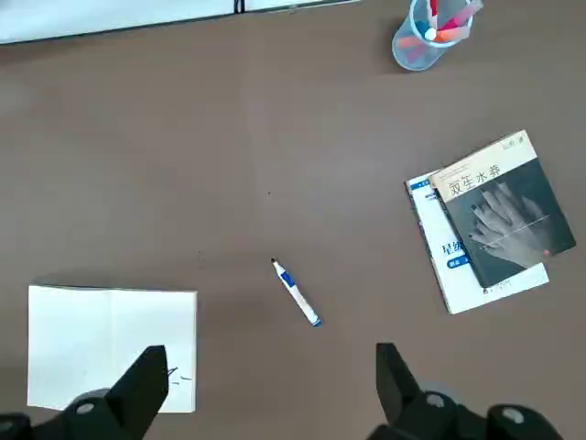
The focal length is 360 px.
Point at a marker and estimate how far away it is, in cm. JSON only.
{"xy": [295, 293], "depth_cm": 59.8}
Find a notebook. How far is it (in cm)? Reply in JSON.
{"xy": [113, 346], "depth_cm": 60.0}
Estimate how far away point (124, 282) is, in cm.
60.8
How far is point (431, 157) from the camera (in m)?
0.599
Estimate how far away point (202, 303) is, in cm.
60.9
